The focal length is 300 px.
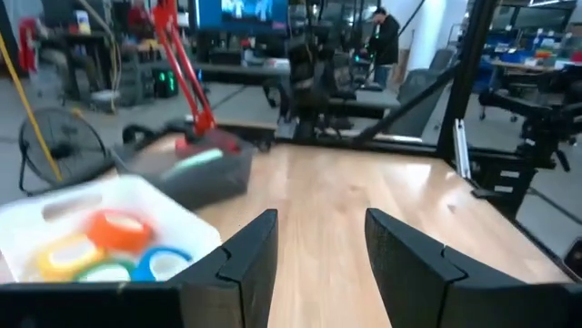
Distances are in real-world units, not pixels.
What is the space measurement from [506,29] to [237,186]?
5.442 metres

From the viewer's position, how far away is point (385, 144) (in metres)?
0.767

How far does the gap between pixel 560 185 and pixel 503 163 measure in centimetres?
284.6

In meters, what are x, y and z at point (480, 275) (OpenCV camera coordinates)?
(0.038, 0.022, 0.060)

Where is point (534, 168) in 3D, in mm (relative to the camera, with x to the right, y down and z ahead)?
(609, 2, 736)

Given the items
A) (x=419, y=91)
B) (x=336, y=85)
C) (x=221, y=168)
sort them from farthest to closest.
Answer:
(x=419, y=91)
(x=336, y=85)
(x=221, y=168)

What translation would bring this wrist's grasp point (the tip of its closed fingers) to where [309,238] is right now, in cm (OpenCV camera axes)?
(1.2, 8.0, 30.2)

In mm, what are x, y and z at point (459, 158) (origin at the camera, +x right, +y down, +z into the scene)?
(389, -21, 684)

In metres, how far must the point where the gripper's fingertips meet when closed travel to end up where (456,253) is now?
0.049

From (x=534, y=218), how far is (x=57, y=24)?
5926 millimetres

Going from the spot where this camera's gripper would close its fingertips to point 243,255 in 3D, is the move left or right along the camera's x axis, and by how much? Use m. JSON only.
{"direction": "left", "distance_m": 0.022}

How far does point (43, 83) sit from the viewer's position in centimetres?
434.6

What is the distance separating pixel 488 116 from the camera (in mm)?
4490

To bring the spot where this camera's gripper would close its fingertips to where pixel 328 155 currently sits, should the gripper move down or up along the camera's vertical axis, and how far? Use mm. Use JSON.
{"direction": "up", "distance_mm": 48}

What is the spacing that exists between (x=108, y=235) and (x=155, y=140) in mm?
433

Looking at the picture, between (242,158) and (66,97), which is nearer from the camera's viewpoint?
(242,158)

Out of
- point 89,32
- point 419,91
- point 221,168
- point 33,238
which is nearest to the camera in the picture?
point 33,238

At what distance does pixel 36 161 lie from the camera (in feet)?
6.445

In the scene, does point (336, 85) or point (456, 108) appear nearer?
point (336, 85)

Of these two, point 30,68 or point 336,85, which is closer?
point 336,85

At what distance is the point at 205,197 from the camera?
457 millimetres

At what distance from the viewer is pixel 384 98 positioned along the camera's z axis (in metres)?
1.109

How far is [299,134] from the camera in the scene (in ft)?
2.555

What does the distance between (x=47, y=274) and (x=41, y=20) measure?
5395 millimetres

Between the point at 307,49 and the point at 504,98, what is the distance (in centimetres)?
57.0

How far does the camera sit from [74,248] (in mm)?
320

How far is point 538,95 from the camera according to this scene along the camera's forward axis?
72.7cm
